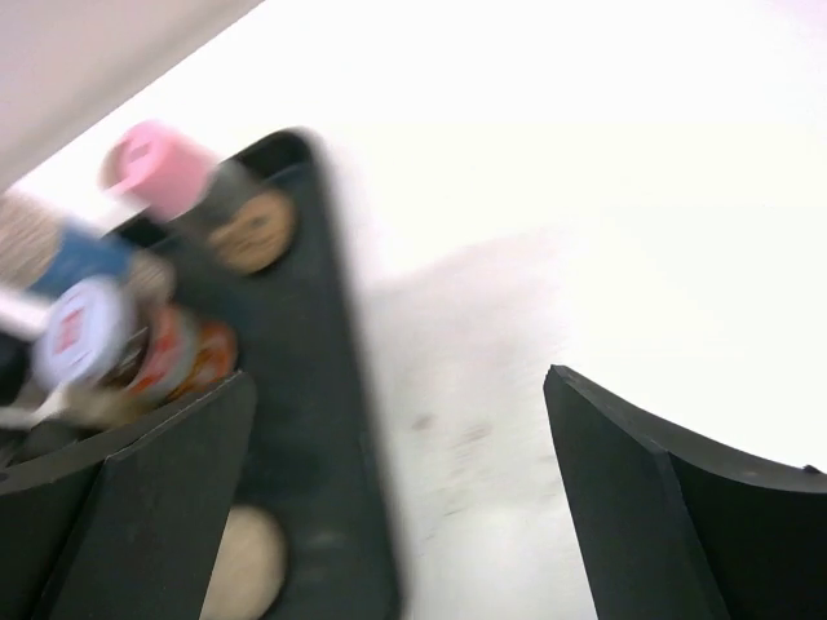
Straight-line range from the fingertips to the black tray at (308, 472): 0.176 m.
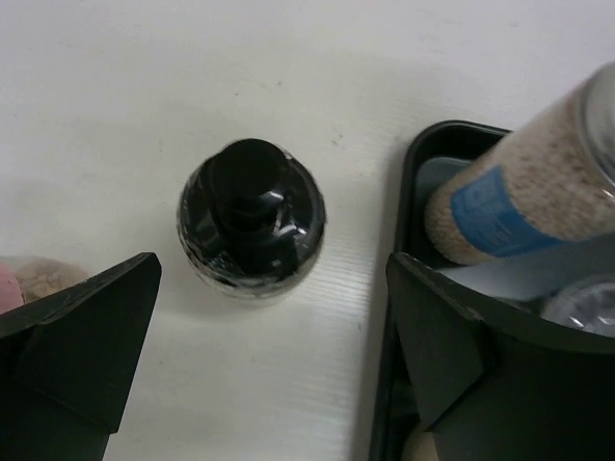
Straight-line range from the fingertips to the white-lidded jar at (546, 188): 0.113 m.
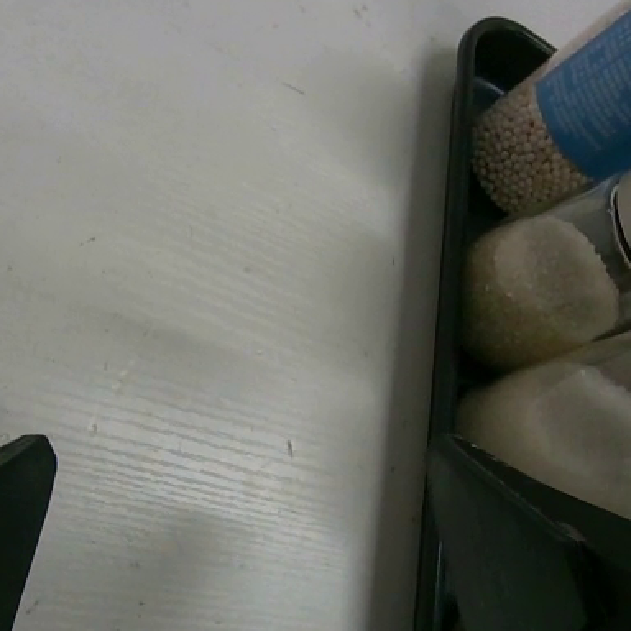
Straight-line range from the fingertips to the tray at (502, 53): 0.269 m.
